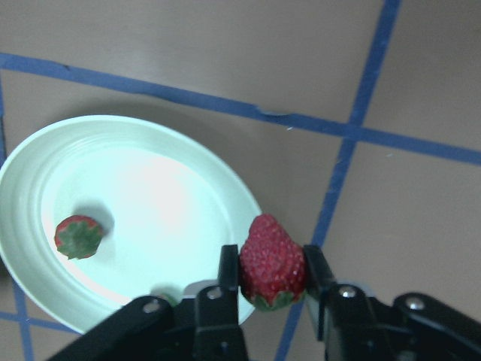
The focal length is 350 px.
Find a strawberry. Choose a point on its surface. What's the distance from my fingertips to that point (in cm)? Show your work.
Where the fingertips would meet: at (271, 264), depth ≈ 15.9 cm
Strawberry: at (271, 259), depth ≈ 14.1 cm
Ahead = object depth - fingertip depth = 14.1 - 15.9 = -1.8 cm
Right of the fingertips ≈ -0.1 cm
Down from the fingertips ≈ -0.6 cm
Total distance = √(ahead² + right² + down²) = √((-1.8)² + (-0.1)² + (-0.6)²) = 1.9 cm
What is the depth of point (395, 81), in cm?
21.4
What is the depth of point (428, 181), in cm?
23.9
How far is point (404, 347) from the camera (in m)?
0.099
